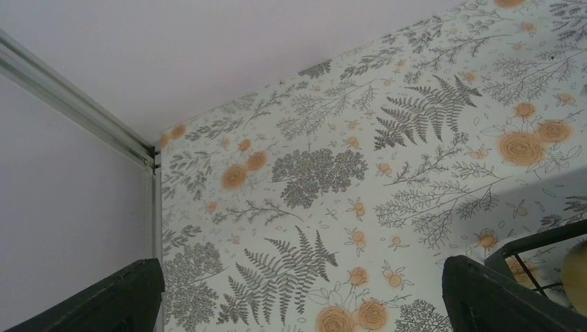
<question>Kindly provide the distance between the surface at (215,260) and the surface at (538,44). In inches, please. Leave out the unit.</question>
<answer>20</answer>
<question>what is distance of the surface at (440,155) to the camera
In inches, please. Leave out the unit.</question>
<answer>14</answer>
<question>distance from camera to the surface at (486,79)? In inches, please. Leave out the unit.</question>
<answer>16</answer>
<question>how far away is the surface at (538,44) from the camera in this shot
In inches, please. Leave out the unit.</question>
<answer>16</answer>
